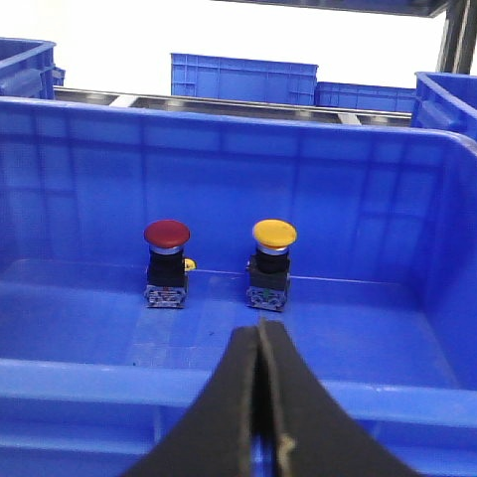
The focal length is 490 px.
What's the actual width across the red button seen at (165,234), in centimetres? It measures about 3.5cm.
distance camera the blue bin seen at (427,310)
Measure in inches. Estimated at 16.6in.
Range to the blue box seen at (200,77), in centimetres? Close to 105.1cm.
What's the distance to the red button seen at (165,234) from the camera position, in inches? The camera is 15.4in from the red button seen at (165,234).
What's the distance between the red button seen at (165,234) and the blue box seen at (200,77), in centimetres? Roughly 74.0cm.
